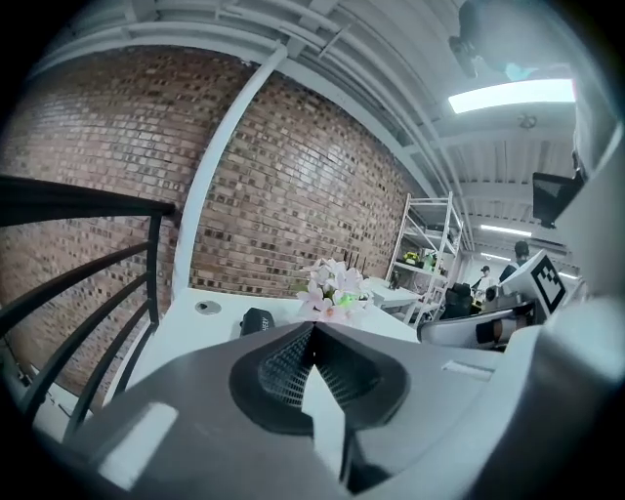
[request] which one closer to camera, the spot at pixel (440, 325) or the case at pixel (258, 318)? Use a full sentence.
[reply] In the comparison between the spot at pixel (440, 325) and the case at pixel (258, 318), the closer to the camera is the spot at pixel (440, 325).
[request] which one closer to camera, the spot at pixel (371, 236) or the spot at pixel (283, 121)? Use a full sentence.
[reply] In the comparison between the spot at pixel (371, 236) and the spot at pixel (283, 121), the closer to the camera is the spot at pixel (283, 121).
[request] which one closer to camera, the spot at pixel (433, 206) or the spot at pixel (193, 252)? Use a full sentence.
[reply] In the comparison between the spot at pixel (433, 206) and the spot at pixel (193, 252), the closer to the camera is the spot at pixel (193, 252).
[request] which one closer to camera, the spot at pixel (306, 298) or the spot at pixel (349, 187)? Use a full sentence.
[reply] In the comparison between the spot at pixel (306, 298) and the spot at pixel (349, 187), the closer to the camera is the spot at pixel (306, 298).
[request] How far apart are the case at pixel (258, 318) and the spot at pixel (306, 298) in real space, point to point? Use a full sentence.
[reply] As the crow flies, the case at pixel (258, 318) to the spot at pixel (306, 298) is 10cm.
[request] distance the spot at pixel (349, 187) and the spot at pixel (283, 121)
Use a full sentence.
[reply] In the real scene, the spot at pixel (349, 187) and the spot at pixel (283, 121) are separated by 81cm, point to point.
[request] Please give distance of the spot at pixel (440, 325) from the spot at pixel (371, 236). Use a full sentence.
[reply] A straight line from the spot at pixel (440, 325) to the spot at pixel (371, 236) would be 157cm long.
